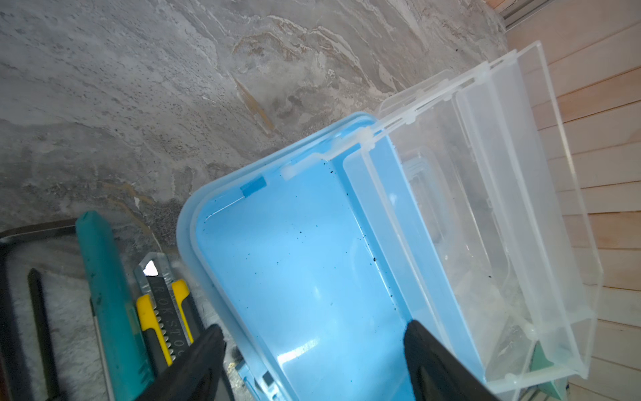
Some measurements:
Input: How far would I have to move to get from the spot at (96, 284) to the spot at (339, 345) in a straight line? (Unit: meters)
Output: 0.184 meters
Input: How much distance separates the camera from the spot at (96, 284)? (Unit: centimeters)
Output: 12.3 centimeters
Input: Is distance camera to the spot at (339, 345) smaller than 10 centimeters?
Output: No
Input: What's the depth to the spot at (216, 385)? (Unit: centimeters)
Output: 8.6 centimeters
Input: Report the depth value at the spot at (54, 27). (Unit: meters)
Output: 0.140 meters
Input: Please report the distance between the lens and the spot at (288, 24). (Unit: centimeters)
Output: 22.4 centimeters
